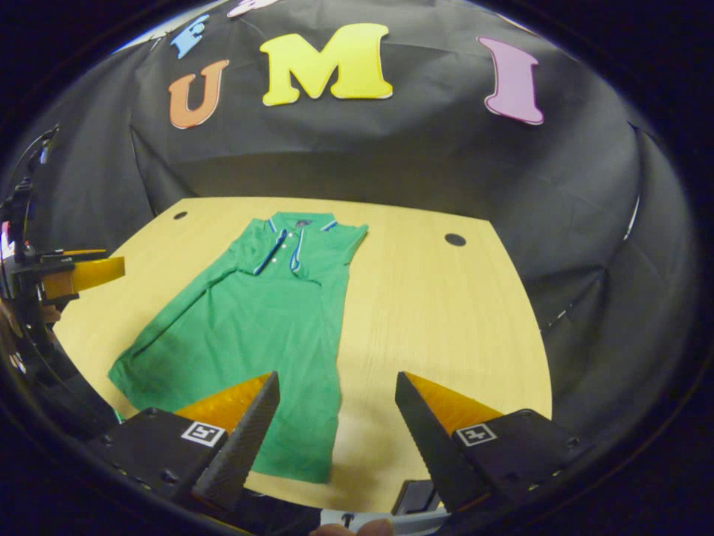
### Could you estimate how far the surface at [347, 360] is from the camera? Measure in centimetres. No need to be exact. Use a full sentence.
The z-distance from the camera to the surface at [347, 360] is 30 centimeters.

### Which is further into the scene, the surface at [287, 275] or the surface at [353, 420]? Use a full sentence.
Between the surface at [287, 275] and the surface at [353, 420], the one lying at greater depth is the surface at [287, 275].

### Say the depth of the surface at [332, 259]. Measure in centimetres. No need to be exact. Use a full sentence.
The range from the camera to the surface at [332, 259] is 47 centimeters.

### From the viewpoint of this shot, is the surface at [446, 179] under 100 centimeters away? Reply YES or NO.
YES

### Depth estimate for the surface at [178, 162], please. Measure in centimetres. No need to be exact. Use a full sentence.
In this image, the depth of the surface at [178, 162] is roughly 62 centimeters.

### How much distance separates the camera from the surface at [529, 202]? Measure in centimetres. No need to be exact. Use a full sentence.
Along the camera's viewing axis, the surface at [529, 202] is 51 centimeters out.

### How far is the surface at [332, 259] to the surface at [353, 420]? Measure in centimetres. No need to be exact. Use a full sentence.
The distance separating the surface at [332, 259] and the surface at [353, 420] is roughly 33 centimeters.

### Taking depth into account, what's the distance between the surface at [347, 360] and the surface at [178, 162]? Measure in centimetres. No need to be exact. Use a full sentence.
As the crow flies, the surface at [347, 360] to the surface at [178, 162] is 93 centimeters.

